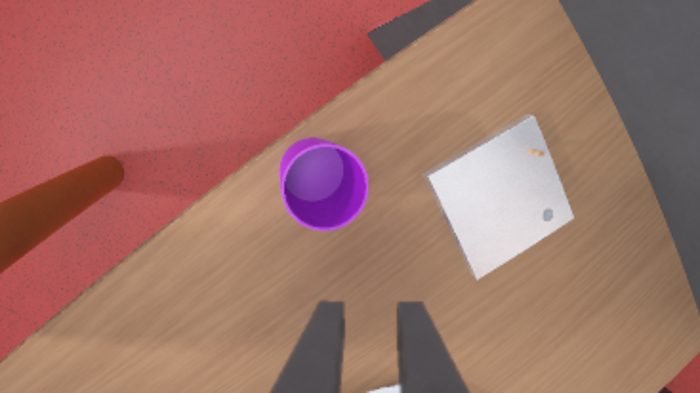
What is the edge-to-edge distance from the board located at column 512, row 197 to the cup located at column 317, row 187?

77 mm

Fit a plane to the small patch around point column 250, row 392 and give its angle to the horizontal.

0°

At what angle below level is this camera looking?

75°

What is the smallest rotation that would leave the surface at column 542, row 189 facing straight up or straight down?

0°

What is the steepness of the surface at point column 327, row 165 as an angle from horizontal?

0°

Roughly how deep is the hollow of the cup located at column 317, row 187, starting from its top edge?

92 mm

